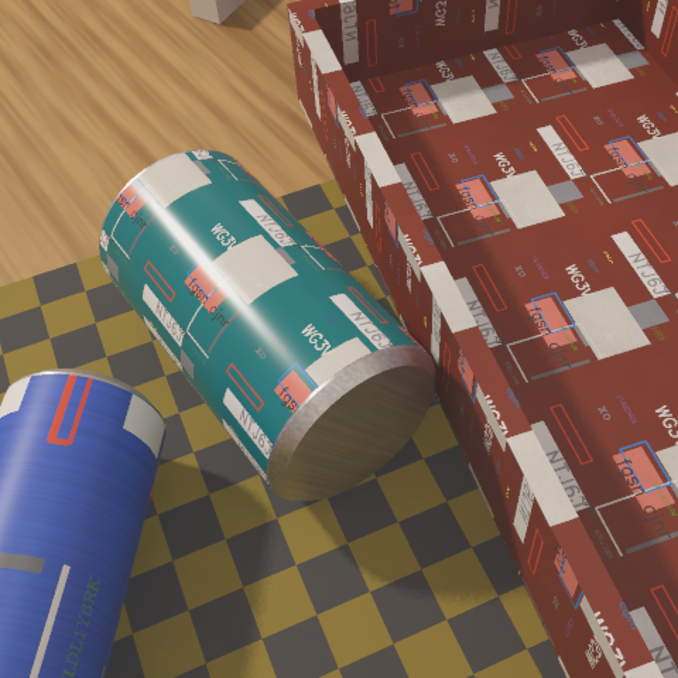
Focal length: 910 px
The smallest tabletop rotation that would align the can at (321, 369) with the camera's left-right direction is 55°.
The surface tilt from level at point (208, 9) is 90°.
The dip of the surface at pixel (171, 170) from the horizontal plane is 0°.
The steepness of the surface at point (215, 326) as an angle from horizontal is 40°.
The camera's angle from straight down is 37°.
